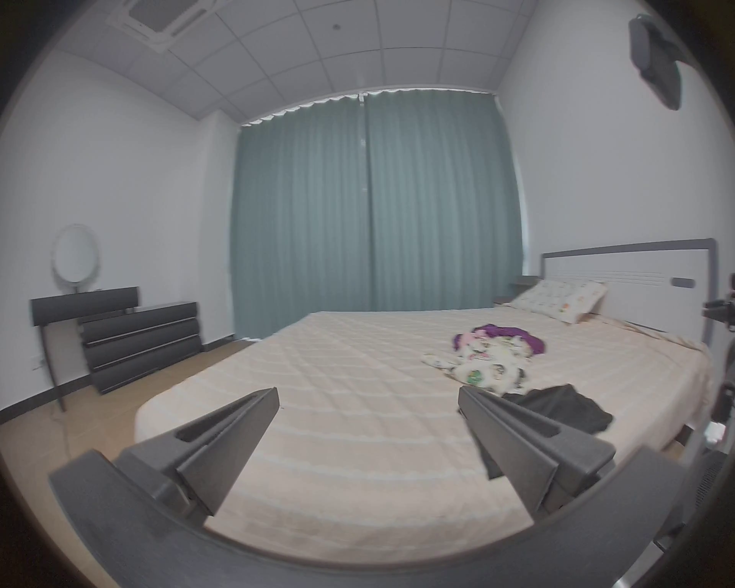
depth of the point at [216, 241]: 6.2 ft.
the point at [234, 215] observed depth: 6.7 ft.
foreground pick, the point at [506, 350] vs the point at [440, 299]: The point at [506, 350].
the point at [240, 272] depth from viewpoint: 6.9 ft.
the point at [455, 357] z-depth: 1.9 ft.
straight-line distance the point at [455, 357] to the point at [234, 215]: 8.7 ft.
